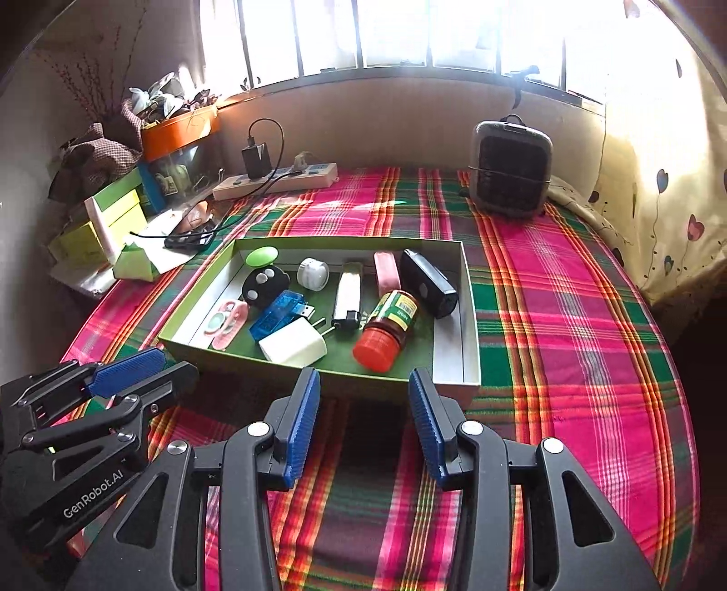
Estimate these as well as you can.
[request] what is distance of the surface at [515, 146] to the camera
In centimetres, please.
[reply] I'd say 28.4 centimetres.
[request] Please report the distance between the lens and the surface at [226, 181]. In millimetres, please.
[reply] The surface at [226, 181] sits about 515 millimetres away.
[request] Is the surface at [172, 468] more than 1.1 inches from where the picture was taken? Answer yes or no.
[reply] yes
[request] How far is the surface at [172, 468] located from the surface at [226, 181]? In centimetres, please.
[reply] roughly 60.7 centimetres
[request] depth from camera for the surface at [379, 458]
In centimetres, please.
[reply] Looks like 15.2 centimetres.
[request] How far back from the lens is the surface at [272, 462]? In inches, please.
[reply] Roughly 2.7 inches.
